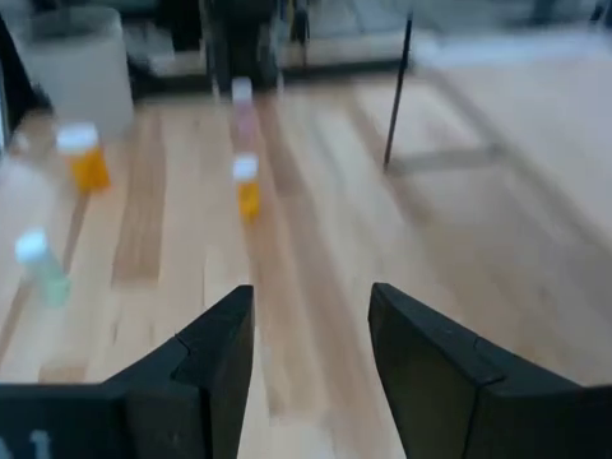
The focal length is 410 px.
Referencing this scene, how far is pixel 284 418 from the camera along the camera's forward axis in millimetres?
292

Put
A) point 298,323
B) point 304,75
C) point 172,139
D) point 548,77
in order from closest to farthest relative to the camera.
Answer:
point 298,323 → point 548,77 → point 172,139 → point 304,75

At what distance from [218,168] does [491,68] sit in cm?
31.9

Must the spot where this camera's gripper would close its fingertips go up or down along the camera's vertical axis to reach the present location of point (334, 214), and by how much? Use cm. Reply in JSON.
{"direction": "up", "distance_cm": 3.5}

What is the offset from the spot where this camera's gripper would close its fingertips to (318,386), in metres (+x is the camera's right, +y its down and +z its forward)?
(0.007, 0.099, 0.202)

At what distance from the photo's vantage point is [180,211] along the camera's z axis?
46.2 cm

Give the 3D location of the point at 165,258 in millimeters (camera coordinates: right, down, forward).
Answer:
(-142, 29, 407)

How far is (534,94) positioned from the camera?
351mm

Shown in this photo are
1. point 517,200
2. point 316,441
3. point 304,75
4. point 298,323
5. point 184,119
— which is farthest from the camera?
point 304,75

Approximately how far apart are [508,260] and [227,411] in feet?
1.309

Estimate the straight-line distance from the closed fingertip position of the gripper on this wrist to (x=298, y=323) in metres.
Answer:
0.252

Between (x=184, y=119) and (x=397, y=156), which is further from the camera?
(x=184, y=119)

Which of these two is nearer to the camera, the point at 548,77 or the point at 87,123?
the point at 548,77

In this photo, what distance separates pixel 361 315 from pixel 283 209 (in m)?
0.160

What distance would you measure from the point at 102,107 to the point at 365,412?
0.495 metres

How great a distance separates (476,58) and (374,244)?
204 millimetres

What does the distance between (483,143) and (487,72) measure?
206 mm

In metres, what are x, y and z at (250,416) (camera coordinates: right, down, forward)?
(-0.040, 0.134, 0.293)

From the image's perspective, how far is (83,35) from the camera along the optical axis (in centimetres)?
54.2

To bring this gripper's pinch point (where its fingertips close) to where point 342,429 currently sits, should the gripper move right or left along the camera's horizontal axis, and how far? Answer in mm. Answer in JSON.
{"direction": "right", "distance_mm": 23}

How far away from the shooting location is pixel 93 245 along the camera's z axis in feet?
1.374

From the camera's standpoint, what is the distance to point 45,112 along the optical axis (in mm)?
642

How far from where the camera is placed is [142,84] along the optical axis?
25.94 inches

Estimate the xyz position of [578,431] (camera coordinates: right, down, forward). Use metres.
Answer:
(0.028, 0.021, 0.044)

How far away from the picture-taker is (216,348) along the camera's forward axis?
68 mm

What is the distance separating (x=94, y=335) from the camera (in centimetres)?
33.8

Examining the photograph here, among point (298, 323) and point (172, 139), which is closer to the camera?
point (298, 323)
